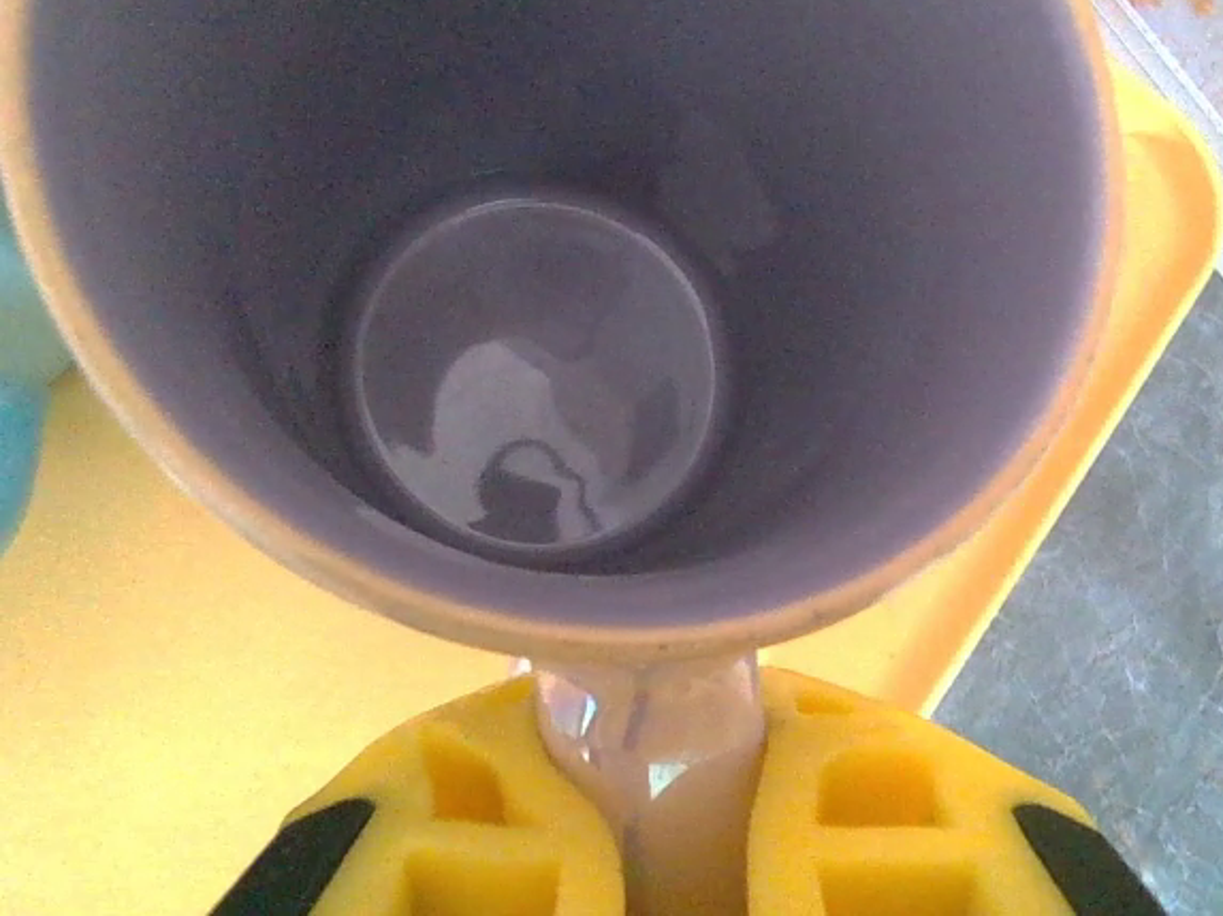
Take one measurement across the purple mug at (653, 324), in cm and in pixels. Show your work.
Real size: about 7.3 cm
Edges: (58, 324), (1098, 324)
Apparent size = 1098 - 58 = 1040 px
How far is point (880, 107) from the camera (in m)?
0.093
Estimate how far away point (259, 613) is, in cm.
18.2
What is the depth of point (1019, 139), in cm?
7.7
